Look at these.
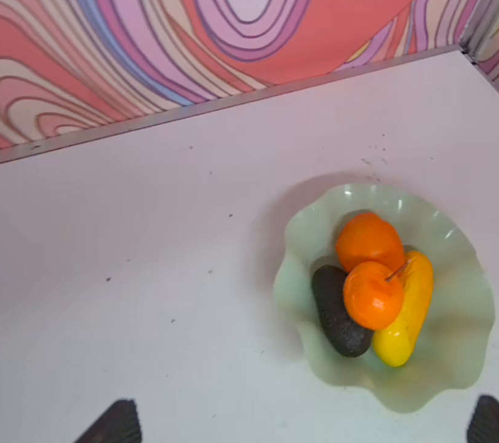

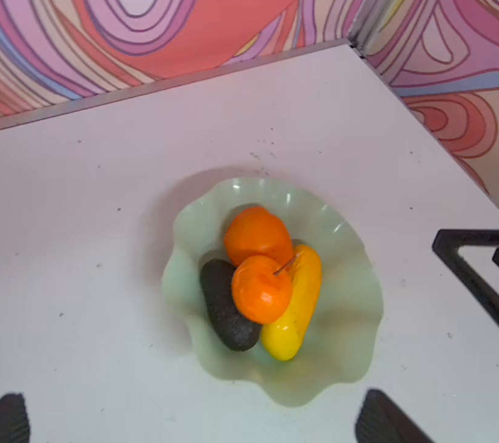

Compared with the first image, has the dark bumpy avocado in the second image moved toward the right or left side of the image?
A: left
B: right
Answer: A
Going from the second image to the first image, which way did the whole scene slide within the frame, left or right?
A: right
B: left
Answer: A
